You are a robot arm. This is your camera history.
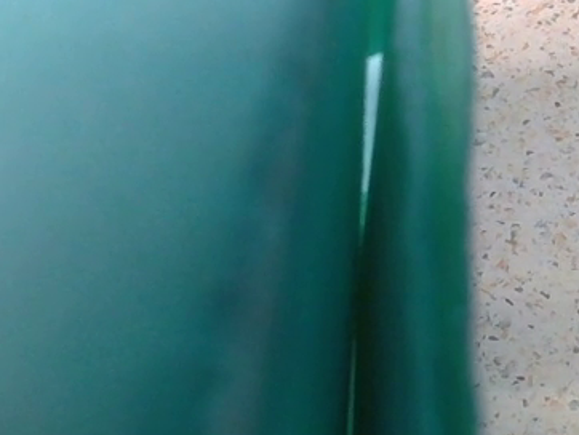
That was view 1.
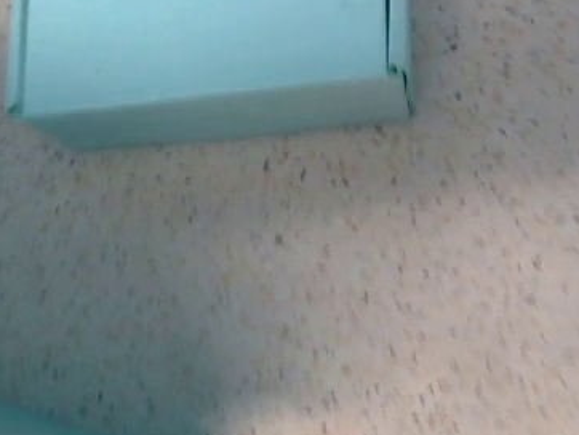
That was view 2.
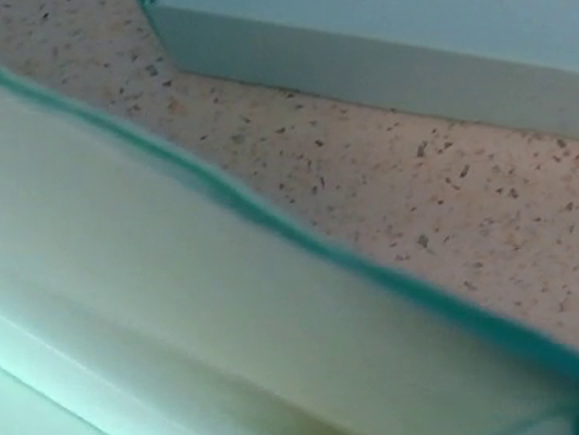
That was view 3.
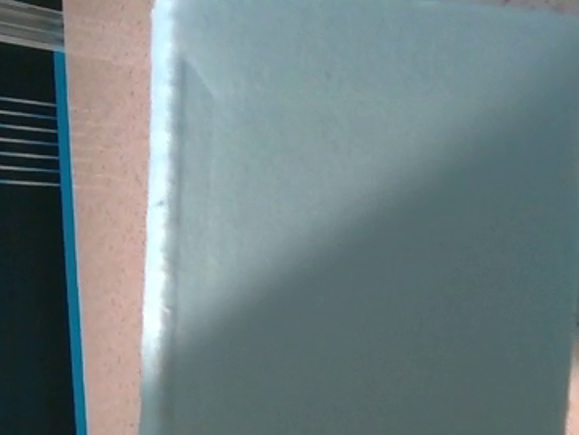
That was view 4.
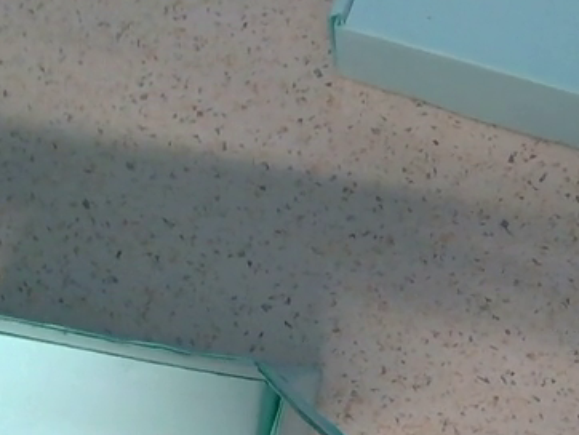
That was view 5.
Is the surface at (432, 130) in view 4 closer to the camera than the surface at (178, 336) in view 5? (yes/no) yes
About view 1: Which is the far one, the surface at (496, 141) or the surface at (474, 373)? the surface at (496, 141)
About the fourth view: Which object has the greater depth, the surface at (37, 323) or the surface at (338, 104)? the surface at (37, 323)
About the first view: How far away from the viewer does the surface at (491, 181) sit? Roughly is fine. 9 inches
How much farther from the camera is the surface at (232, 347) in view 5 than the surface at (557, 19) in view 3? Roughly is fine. 4 inches
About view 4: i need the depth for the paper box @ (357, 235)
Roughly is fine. 2 inches
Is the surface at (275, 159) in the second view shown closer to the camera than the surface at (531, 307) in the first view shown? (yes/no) no
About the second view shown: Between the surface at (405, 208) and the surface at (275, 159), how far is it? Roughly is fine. 2 inches
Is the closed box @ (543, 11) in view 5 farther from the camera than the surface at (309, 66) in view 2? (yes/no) yes
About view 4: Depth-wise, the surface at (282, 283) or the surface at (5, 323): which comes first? the surface at (282, 283)
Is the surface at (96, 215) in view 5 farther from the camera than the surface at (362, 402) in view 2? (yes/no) yes
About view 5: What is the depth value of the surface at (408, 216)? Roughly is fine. 11 inches
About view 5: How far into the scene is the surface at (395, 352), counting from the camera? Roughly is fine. 10 inches
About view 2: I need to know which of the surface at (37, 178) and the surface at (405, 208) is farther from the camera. the surface at (37, 178)
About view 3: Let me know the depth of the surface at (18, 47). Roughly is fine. 9 inches
